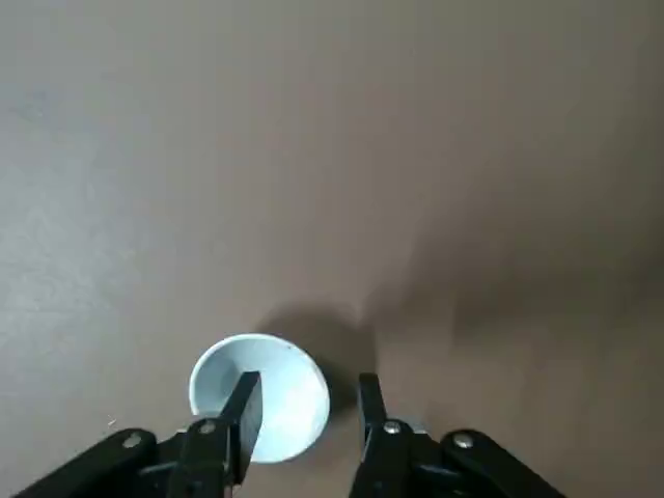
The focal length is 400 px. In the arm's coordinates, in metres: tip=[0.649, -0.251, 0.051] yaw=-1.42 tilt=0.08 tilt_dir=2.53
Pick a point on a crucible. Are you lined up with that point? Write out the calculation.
Crucible: at (293, 400)
Spot straight below the gripper: (317, 362)
Gap right in the image ≈ -0.012 m
Gap up in the image ≈ -0.021 m
Image right, in the arm's axes = (cos(yaw), sin(yaw)) = (cos(-1.42), sin(-1.42)) = (0.150, -0.989)
Image up, in the arm's axes = (-sin(yaw), cos(yaw)) = (0.989, 0.150)
Move = gap right × image right + gap up × image up = -0.012 × (0.150, -0.989) + (-0.021) × (0.989, 0.150) = (-0.023, 0.009) m
Target = tip + move = (0.649, -0.251) + (-0.023, 0.009) = (0.626, -0.242) m
Distance to move = √((-0.023)² + 0.009²) = 0.025 m
Lined up (within 0.02 m)? 0.025 ≥ 0.02, so no
